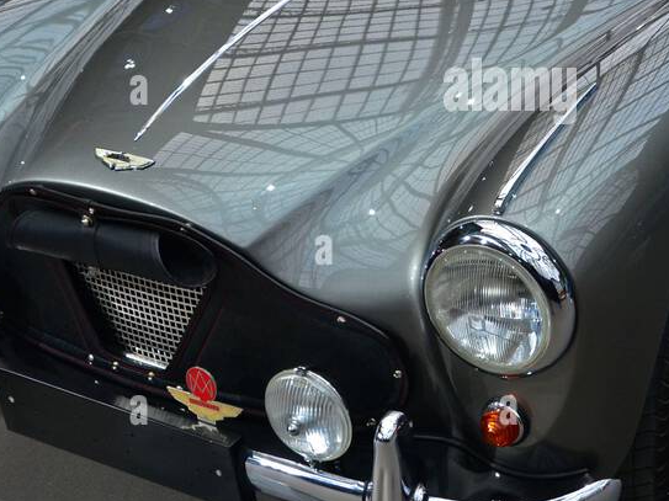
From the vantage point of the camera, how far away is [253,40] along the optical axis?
8.34 feet

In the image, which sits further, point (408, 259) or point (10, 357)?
point (10, 357)

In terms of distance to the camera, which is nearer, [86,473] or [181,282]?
[181,282]

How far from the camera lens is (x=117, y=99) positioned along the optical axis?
7.89 ft

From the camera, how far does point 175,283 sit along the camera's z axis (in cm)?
209

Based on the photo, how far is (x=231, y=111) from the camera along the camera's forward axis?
2307 millimetres

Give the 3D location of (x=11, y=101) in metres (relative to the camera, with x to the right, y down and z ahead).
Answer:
(-0.67, -0.32, 2.60)

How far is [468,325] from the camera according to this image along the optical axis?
1878 mm

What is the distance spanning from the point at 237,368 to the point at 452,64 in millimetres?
723

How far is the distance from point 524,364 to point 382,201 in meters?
0.39

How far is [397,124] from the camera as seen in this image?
7.20 ft

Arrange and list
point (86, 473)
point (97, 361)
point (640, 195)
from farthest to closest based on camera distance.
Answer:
1. point (86, 473)
2. point (97, 361)
3. point (640, 195)

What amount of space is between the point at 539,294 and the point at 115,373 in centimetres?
88

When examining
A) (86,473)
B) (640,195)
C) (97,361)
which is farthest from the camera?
(86,473)

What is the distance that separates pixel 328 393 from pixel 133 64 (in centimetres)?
91

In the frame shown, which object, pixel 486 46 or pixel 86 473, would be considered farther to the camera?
pixel 86 473

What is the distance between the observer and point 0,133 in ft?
8.28

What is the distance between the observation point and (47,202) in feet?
7.35

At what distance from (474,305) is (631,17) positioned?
88 cm

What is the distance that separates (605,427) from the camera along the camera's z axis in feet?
6.42

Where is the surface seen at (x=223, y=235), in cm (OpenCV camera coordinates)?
(-18, -3, 203)

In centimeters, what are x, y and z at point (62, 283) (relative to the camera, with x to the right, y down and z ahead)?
(-49, 6, 228)

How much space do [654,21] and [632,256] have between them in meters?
0.70
